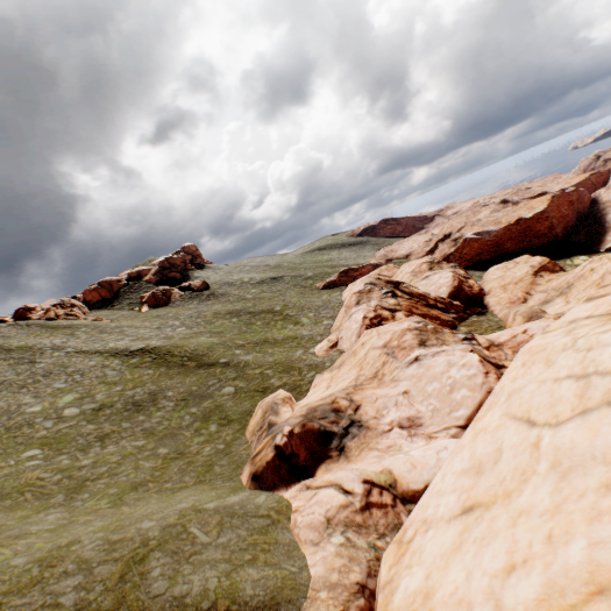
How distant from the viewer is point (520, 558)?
119 inches

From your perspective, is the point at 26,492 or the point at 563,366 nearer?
the point at 563,366

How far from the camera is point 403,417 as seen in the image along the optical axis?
2322 centimetres

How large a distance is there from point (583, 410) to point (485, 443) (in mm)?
1248

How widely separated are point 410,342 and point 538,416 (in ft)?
80.9

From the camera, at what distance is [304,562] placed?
15.4 m

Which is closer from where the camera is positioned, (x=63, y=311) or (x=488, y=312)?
(x=488, y=312)

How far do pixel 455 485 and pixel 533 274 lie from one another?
55340 mm

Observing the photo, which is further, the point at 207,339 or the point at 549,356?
the point at 207,339

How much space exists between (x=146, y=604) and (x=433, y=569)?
1326 cm

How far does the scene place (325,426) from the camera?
2392cm

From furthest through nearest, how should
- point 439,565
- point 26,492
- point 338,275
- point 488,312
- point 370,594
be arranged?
point 338,275 → point 488,312 → point 26,492 → point 370,594 → point 439,565

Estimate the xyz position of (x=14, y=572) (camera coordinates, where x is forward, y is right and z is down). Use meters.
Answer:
(13.49, -10.36, 9.47)

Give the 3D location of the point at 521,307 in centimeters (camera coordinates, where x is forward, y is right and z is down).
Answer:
(4126, 2367, 21)

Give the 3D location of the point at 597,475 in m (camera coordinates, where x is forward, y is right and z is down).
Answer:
(3.08, 2.33, 1.35)

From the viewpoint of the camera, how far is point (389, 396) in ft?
83.1

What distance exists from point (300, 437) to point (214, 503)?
606cm

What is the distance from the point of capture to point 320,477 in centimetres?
1979

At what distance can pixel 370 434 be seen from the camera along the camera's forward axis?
22881mm

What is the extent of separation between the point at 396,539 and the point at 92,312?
78.0 metres

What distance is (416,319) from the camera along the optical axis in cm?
3203

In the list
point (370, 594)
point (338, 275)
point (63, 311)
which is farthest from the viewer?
point (338, 275)

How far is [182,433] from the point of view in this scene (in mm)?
28955
